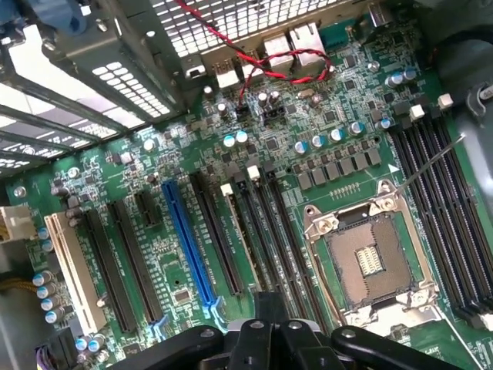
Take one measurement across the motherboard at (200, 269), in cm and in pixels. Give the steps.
Actual span ≈ 31.6 cm
Endpoints: (50, 322), (472, 175)
Apparent span = sqrt((472 - 50)^2 + (322 - 175)^2) = 447 px
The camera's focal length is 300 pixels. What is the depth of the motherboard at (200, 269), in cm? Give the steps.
Depth = focal length * actual span / apparent span = 300 * 31.6 / 447 = 21.2 cm
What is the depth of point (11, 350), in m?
0.19
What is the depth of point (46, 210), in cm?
21.9
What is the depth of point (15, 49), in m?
0.11
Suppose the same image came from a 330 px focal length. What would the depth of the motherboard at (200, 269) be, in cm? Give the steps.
Depth = focal length * actual span / apparent span = 330 * 31.6 / 447 = 23.3 cm
